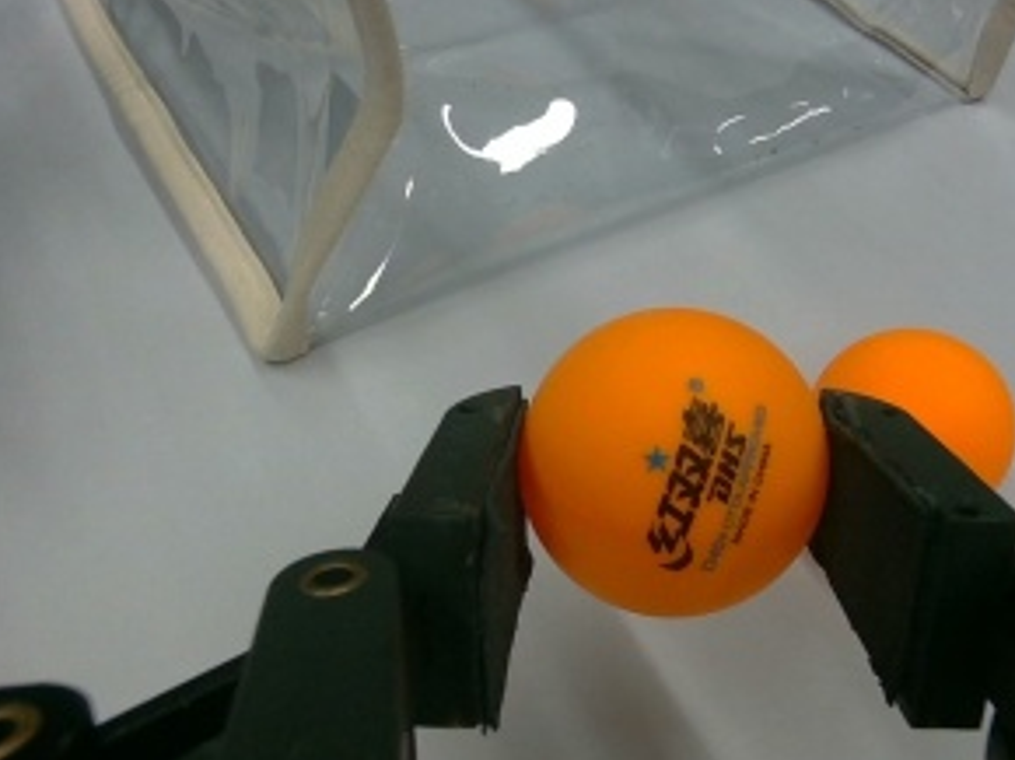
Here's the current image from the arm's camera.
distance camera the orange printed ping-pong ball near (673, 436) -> Around 66 mm.
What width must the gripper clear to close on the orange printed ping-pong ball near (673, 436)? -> Around 31 mm.
